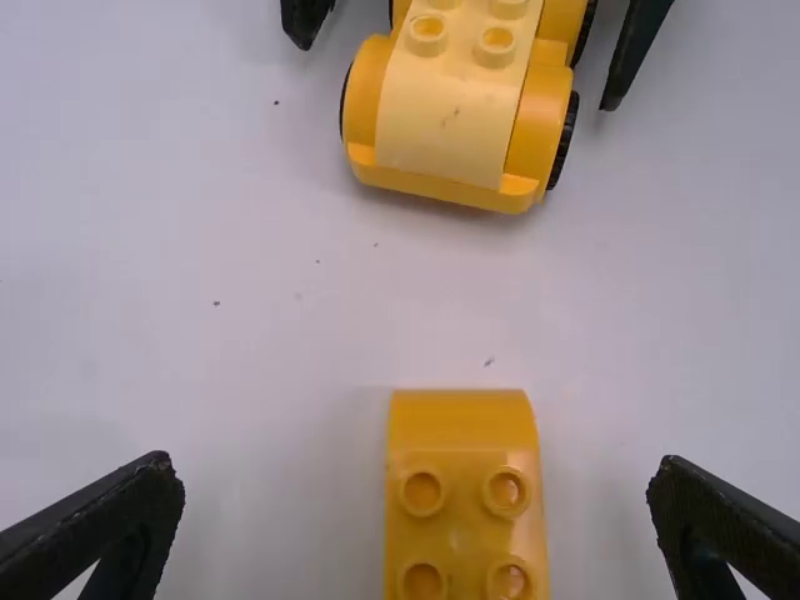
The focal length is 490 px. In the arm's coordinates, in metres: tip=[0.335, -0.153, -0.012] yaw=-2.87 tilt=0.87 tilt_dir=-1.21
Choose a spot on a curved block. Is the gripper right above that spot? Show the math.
Curved block: pixel (461, 431)
Going straight down, the gripper lands at: (414, 482)
Error right in the picture ≈ 0.009 m
Error up in the picture ≈ 0.011 m
Picture right, in the arm's axes = (cos(yaw), sin(yaw)) = (cos(-2.87), sin(-2.87)) = (-0.963, -0.268)
Picture up, in the arm's axes = (-sin(yaw), cos(yaw)) = (0.268, -0.963)
Move = error right * picture right + error up * picture up = 0.009 * (-0.963, -0.268) + 0.011 * (0.268, -0.963) = (-0.006, -0.013) m
Goal = tip + move = (0.335, -0.153) + (-0.006, -0.013) = (0.329, -0.166) m
Length of the move = sqrt((-0.006)^2 + (-0.013)^2) = 0.014 m
Lined up (within 0.02 m)? 0.014 < 0.02, so yes
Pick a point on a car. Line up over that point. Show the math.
Car: pixel (456, 114)
Going straight down, the gripper lands at: (414, 482)
Error right in the picture ≈ 0.011 m
Error up in the picture ≈ 0.081 m
Picture right, in the arm's axes = (cos(yaw), sin(yaw)) = (cos(-2.87), sin(-2.87)) = (-0.963, -0.268)
Picture up, in the arm's axes = (-sin(yaw), cos(yaw)) = (0.268, -0.963)
Move = error right * picture right + error up * picture up = 0.011 * (-0.963, -0.268) + 0.081 * (0.268, -0.963) = (0.011, -0.081) m
Goal = tip + move = (0.335, -0.153) + (0.011, -0.081) = (0.346, -0.234) m
Length of the move = sqrt(0.011^2 + (-0.081)^2) = 0.082 m
Already lined up (within 0.02 m)? 0.082 >= 0.02, so no
